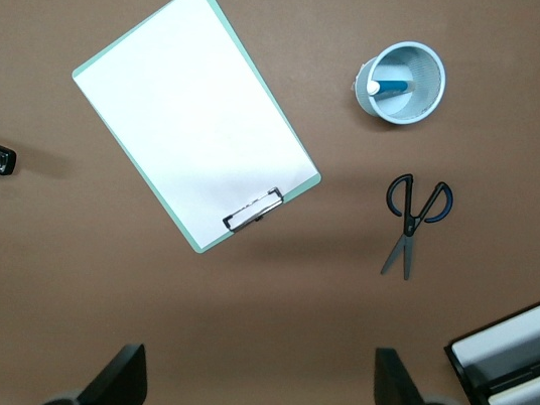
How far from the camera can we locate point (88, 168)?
583 mm

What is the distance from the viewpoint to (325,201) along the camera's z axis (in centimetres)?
57.5

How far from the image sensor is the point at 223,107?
1.809ft

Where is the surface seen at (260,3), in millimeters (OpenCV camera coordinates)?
(-12, -263, 522)

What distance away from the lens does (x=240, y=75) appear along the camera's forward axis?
0.54 metres

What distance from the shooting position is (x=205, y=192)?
1.900ft

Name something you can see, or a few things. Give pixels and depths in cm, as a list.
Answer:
- blue marker (393, 87): 46.8 cm

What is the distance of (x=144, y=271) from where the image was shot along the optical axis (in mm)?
614

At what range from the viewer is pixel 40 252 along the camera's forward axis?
2.018 feet

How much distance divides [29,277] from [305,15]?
22.50 inches

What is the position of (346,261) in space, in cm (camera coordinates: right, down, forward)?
(11.7, 9.1, 59.3)

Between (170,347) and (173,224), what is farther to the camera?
(170,347)

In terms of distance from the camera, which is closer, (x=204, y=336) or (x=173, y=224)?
(x=173, y=224)

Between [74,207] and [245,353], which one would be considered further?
[245,353]

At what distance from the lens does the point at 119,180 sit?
0.58 meters

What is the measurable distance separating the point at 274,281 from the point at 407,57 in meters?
0.37

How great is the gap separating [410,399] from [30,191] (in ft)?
2.07
